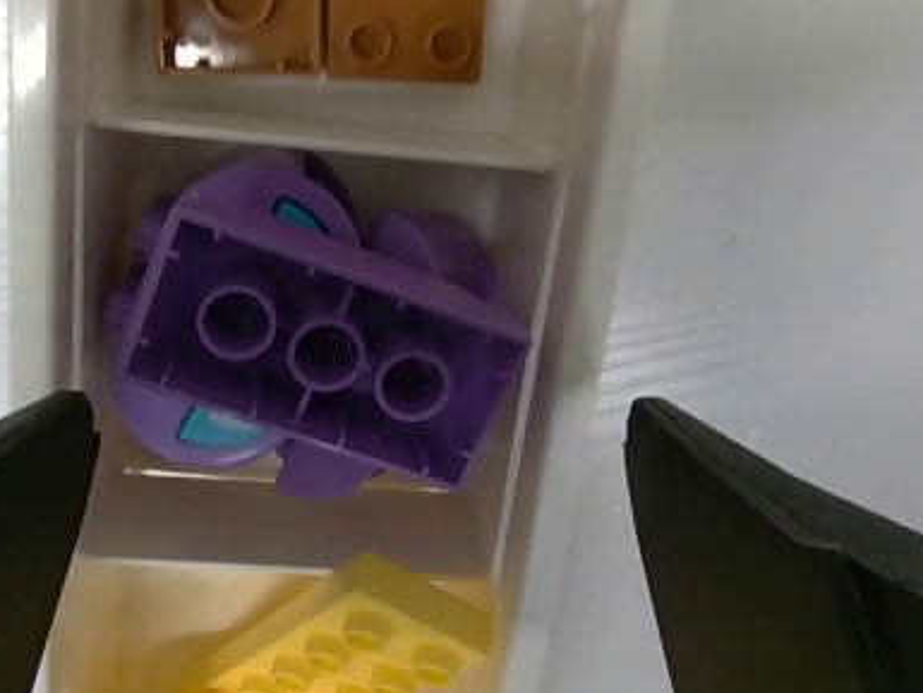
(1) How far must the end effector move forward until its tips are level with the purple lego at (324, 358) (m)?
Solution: 0.015 metres.
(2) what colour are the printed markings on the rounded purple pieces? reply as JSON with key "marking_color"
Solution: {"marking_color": "teal"}
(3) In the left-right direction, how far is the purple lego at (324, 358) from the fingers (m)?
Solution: Approximately 0.006 metres to the left.
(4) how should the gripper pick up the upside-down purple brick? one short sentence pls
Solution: Close the fingers gently across its two long side walls, keeping clear of the compartment walls and the pieces underneath.
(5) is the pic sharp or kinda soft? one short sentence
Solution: It's a bit soft and low-detail overall, but the bricks are still easy to make out.
